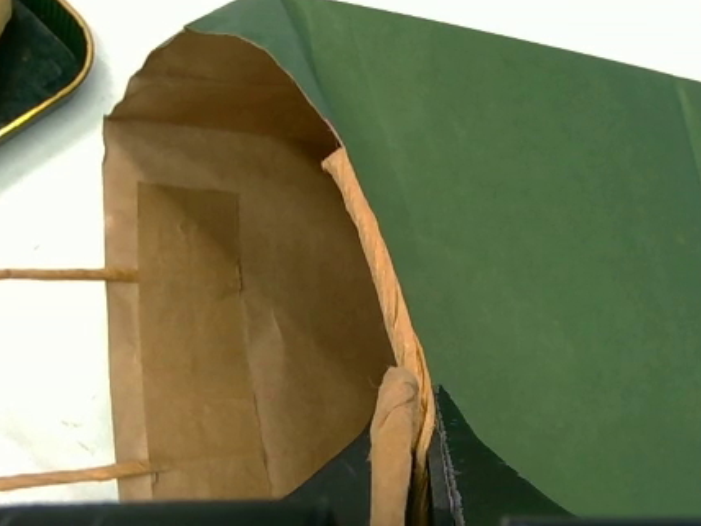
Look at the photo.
Prompt: How far off is the surface at (x=549, y=100) from whoever took this picture in centimeters? Reply in plain English.
Response: Approximately 22.0 centimeters.

Prompt: The surface at (x=520, y=12) is how far from the camera in centimeters? Reply in plain English.
Response: I'd estimate 42.7 centimeters.

Prompt: Tell which is farther away: the surface at (x=293, y=13) or the surface at (x=225, y=220). Reply in plain English.
Response: The surface at (x=225, y=220) sits farther back.

Prompt: Estimate the distance from the camera to the surface at (x=162, y=228). In centimeters, please. Reply in plain English.
Response: I'd estimate 28.1 centimeters.

Prompt: which one closer to camera, the surface at (x=133, y=263) or the surface at (x=492, y=117)? Reply in plain English.
Response: Looks like the surface at (x=492, y=117).

